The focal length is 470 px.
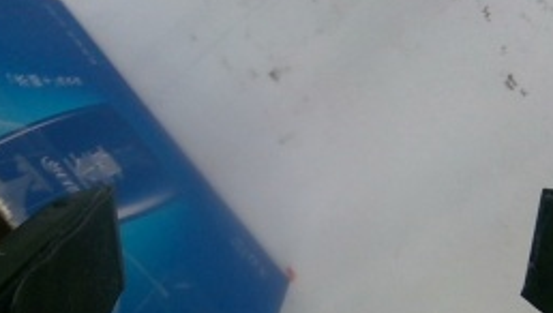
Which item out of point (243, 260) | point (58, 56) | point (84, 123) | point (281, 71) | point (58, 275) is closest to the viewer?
point (58, 275)

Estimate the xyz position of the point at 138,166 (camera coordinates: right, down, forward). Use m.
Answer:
(-0.073, 0.005, 0.247)

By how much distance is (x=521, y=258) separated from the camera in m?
0.299

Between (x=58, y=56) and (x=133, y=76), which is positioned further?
(x=133, y=76)

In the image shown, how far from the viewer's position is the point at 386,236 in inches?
12.11

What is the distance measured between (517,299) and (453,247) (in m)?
0.056

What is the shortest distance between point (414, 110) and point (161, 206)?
164 mm

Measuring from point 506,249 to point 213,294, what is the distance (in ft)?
0.641

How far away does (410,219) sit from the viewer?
0.304 m

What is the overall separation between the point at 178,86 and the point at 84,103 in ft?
0.255

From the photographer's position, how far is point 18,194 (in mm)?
160

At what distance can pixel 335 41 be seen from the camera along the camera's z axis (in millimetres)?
292

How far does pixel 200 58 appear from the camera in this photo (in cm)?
30.5

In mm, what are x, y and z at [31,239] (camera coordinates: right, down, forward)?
(-39, 13, 73)

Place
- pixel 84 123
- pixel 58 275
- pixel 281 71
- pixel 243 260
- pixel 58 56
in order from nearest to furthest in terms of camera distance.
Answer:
pixel 58 275
pixel 84 123
pixel 58 56
pixel 243 260
pixel 281 71

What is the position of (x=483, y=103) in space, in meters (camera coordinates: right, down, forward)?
(0.127, -0.032, 0.287)

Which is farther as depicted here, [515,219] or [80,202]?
[515,219]

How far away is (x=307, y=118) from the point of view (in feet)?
0.991

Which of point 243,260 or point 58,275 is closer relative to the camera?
point 58,275

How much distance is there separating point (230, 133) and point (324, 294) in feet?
0.421

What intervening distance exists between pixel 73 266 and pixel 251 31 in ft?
0.796

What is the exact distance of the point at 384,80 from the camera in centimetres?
29.2

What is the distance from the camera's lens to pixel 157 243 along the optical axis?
0.701 feet
